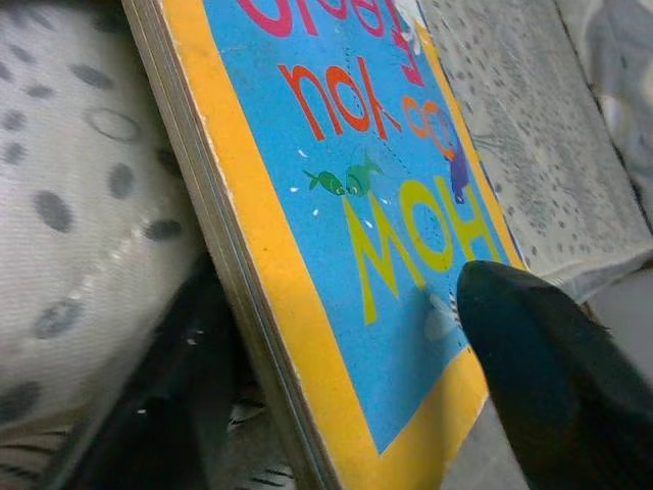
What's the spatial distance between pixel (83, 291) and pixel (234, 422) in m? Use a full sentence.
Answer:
The actual distance between pixel (83, 291) and pixel (234, 422) is close to 0.04 m.
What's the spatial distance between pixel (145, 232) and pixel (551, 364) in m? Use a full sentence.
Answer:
The actual distance between pixel (145, 232) and pixel (551, 364) is close to 0.08 m.
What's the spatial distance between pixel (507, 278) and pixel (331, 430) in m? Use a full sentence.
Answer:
The actual distance between pixel (507, 278) and pixel (331, 430) is close to 0.05 m.
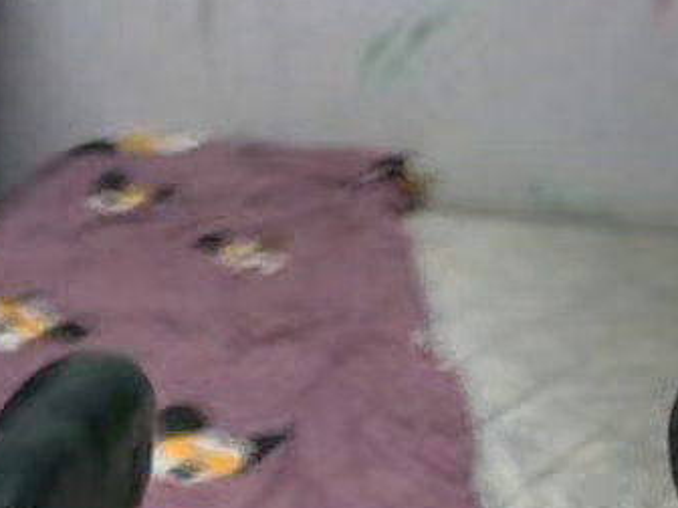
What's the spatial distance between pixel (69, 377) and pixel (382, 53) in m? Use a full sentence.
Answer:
The actual distance between pixel (69, 377) and pixel (382, 53) is close to 1.33 m.
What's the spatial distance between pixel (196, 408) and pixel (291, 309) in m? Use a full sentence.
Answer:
The actual distance between pixel (196, 408) and pixel (291, 309) is close to 0.23 m.
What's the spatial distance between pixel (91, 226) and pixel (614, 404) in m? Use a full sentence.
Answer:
The actual distance between pixel (91, 226) and pixel (614, 404) is close to 0.72 m.
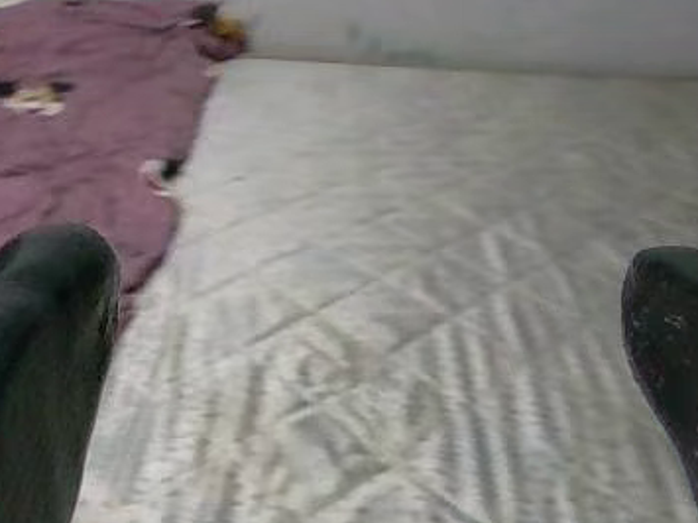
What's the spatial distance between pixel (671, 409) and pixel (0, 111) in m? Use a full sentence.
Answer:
The actual distance between pixel (671, 409) and pixel (0, 111) is close to 1.15 m.
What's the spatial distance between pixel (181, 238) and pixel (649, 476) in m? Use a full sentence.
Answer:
The actual distance between pixel (181, 238) and pixel (649, 476) is close to 0.53 m.
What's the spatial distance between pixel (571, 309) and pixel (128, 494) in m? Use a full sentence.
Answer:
The actual distance between pixel (571, 309) and pixel (128, 494) is close to 0.47 m.
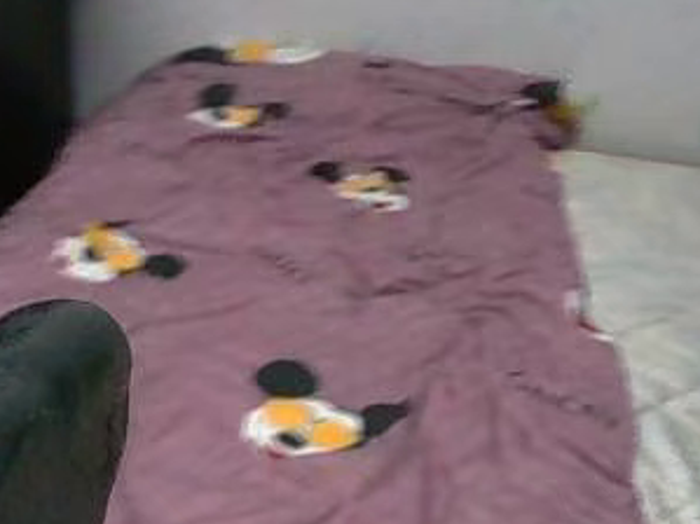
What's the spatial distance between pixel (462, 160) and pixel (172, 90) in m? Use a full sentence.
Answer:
The actual distance between pixel (462, 160) and pixel (172, 90) is close to 0.40 m.
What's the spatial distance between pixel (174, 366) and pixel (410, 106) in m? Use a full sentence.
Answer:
The actual distance between pixel (174, 366) and pixel (410, 106) is close to 0.63 m.
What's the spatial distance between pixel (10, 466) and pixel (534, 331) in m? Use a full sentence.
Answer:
The actual distance between pixel (10, 466) and pixel (534, 331) is close to 0.82 m.
